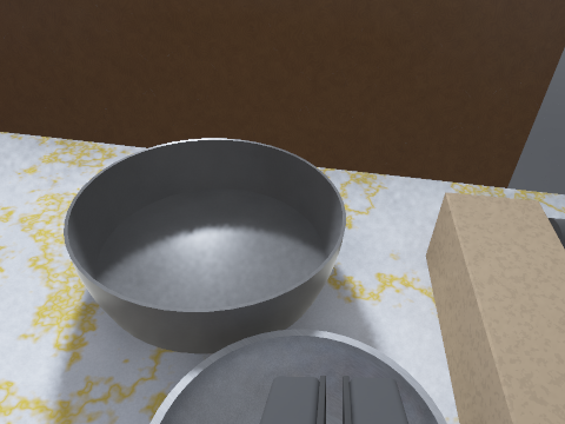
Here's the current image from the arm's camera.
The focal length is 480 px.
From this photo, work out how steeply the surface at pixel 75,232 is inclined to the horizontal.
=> Around 84 deg
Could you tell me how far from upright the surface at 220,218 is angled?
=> Around 90 deg
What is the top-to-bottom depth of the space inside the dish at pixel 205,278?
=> Around 29 mm
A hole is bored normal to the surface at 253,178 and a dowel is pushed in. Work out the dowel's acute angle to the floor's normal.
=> Around 76 deg
